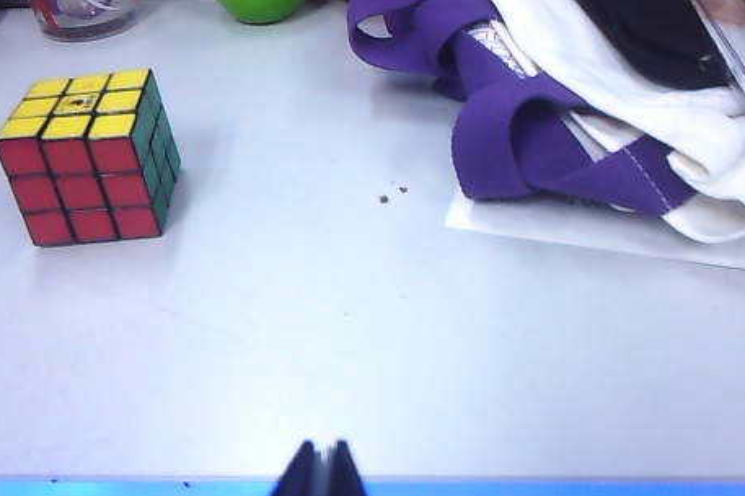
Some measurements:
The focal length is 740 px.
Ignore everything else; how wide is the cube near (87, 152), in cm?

8.0 cm

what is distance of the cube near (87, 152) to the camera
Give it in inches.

12.2 in

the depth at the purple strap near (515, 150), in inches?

12.0 in

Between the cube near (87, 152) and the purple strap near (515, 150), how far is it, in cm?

17.8 cm

